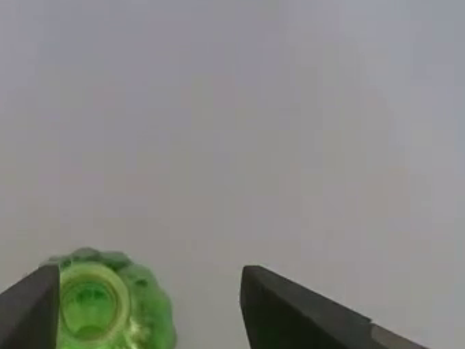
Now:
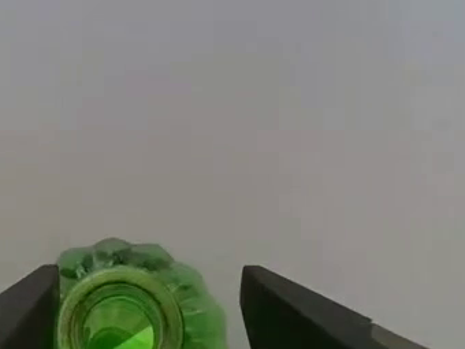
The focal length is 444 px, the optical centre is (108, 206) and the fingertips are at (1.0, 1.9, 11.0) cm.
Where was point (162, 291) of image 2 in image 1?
[121, 284]
